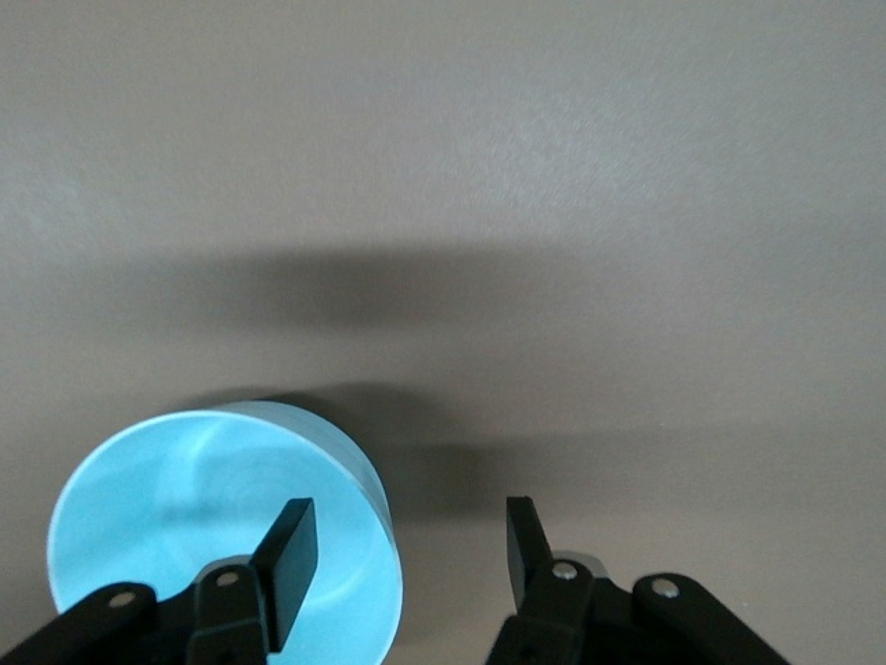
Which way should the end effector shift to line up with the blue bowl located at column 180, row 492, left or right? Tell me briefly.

Left, as far as I can tell.

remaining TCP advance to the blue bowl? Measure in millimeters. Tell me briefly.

Estimated 53mm.

